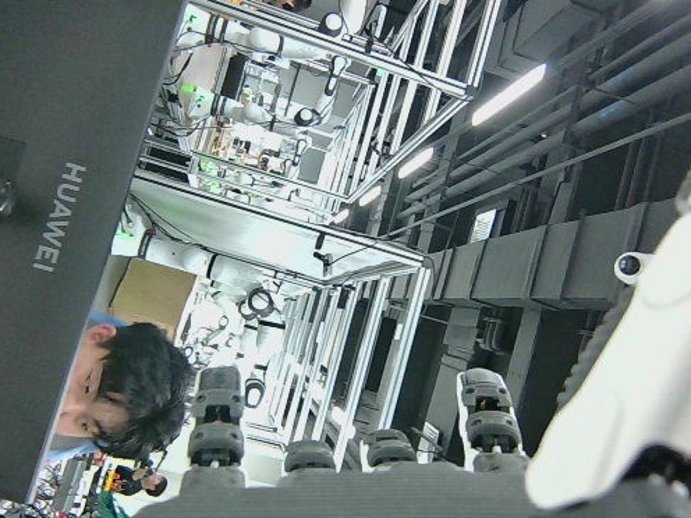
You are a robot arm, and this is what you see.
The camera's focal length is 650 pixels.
(1) I want to know how far the point at <413, 501> is from the camera. A rough figure will do. Tell me briefly.
Solution: Roughly 11 cm.
(2) What's the distance from my viewpoint to the point at <112, 430>? A rough figure will do. Tell me briefly.
Solution: 87 cm from the camera.
(3) closest to cam between the point at <120, 433> and the point at <29, 42>? Tell me briefly.
Solution: Should be the point at <29, 42>.
(4) how far away is the point at <562, 468> from the camera in this shot
A rough figure will do. Tell me briefly.
Solution: Looks like 9 cm.
(5) what is distance of the point at <654, 343> to the camera
A rough figure will do. Tell me briefly.
Solution: Somewhere near 9 cm.
(6) I'd like the distance from the camera to the point at <70, 152>. A rough figure will do. Tell me briefly.
Solution: Roughly 61 cm from the viewpoint.
